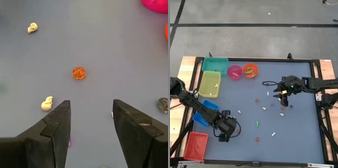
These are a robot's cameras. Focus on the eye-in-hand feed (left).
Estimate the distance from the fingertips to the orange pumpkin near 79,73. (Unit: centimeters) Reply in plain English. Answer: Straight-line range from the fingertips to the orange pumpkin near 79,73: 16.0 cm.
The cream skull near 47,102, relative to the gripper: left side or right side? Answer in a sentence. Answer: The cream skull near 47,102 lies to the gripper's left.
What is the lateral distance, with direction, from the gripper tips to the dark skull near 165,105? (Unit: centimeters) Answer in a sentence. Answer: Taken left-right from the claw, the dark skull near 165,105 is located 12.4 cm to the right.
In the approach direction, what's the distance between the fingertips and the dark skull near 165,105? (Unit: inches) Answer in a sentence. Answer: The dark skull near 165,105 lies ahead of the gripper tips, along the gripper axis, by 4.2 in.
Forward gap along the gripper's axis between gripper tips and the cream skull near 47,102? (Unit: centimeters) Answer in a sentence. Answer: The forward offset of the cream skull near 47,102 from the gripper's fingertips along the gripper's pointing direction is 11.8 cm.
